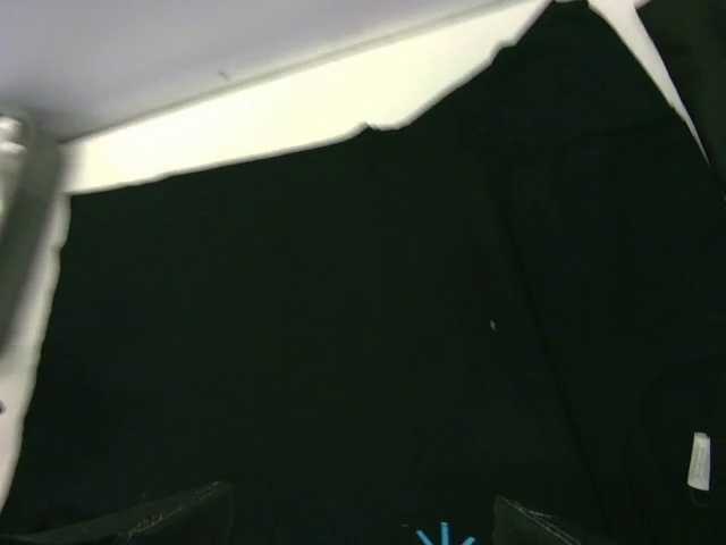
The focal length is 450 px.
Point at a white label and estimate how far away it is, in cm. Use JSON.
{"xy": [699, 474], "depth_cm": 25.7}
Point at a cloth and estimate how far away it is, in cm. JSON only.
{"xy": [686, 31], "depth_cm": 28.6}
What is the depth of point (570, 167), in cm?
30.0
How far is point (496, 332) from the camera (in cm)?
29.9
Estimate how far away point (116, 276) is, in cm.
43.0
